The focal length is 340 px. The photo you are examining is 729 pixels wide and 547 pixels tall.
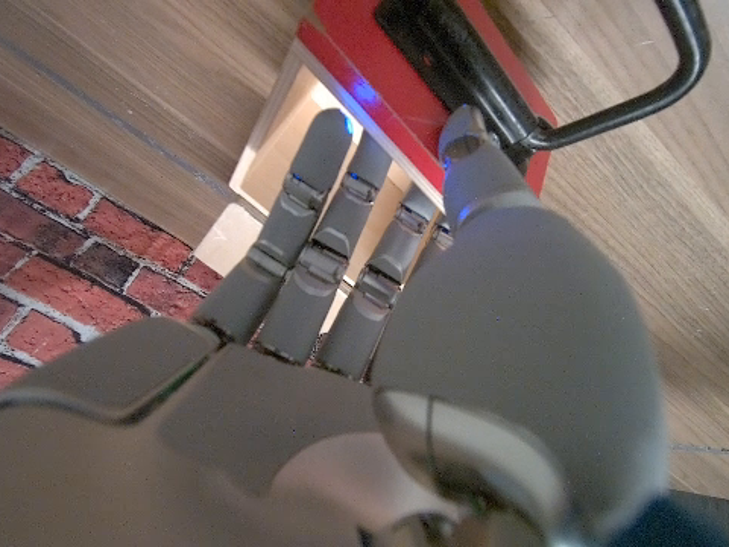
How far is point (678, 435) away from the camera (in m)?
0.463

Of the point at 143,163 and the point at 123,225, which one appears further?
the point at 123,225

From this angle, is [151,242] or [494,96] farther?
[151,242]

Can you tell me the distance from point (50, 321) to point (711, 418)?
94.9 cm

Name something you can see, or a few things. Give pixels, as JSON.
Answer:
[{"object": "handle", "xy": [638, 111]}]

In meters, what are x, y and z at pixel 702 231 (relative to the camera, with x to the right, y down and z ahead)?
(0.239, -0.027, 0.233)

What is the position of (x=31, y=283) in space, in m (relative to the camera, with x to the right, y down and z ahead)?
(-0.531, 0.016, 0.559)

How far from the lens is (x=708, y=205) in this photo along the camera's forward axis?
0.219 meters

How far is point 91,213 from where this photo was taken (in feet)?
2.028

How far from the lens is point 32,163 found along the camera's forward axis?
0.601m

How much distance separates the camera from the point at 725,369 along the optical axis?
328mm

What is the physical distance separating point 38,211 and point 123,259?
0.465ft

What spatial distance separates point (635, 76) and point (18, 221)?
0.812 metres

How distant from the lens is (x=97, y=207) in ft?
2.044

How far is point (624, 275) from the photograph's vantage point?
11.39 inches

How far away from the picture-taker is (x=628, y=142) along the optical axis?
0.691ft

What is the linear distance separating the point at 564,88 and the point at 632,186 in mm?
84

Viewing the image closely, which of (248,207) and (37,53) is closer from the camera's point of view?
(248,207)
